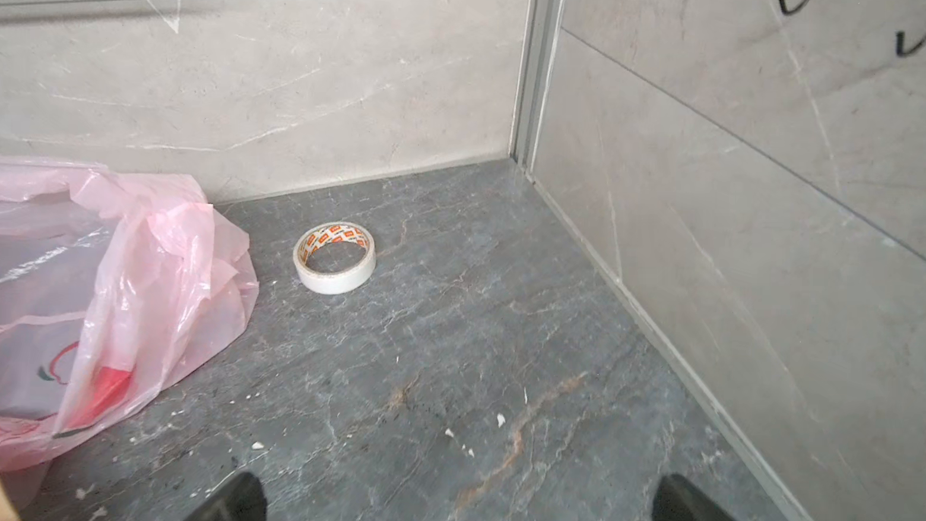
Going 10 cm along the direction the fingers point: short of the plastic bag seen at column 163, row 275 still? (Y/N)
Y
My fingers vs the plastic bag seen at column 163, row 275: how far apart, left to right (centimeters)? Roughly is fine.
24 cm left
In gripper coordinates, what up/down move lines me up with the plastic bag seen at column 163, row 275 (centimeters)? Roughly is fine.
7 cm down
